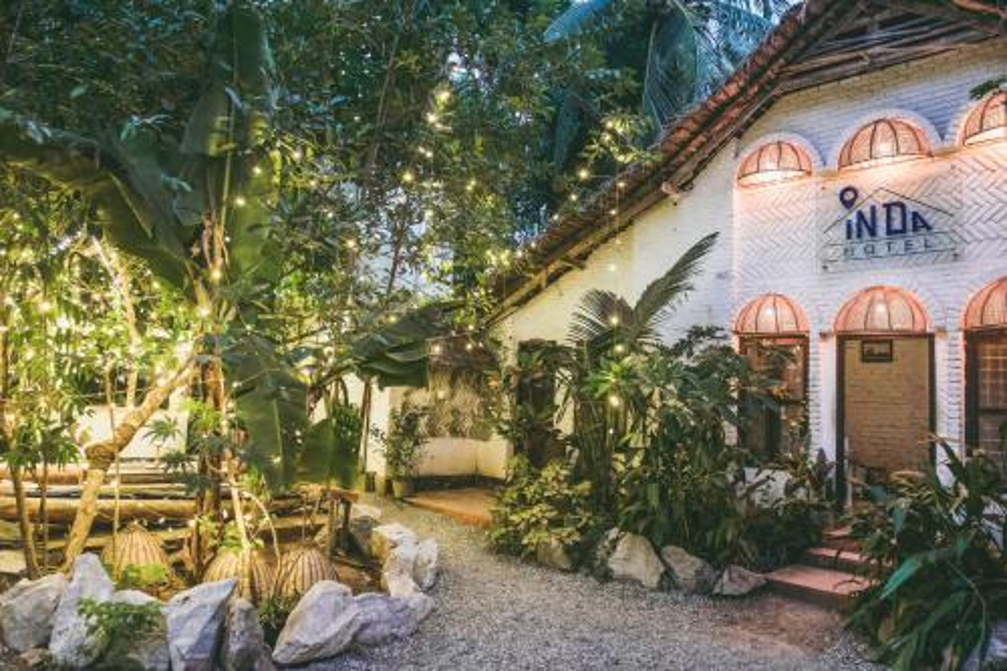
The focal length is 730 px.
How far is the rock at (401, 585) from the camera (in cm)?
616.0
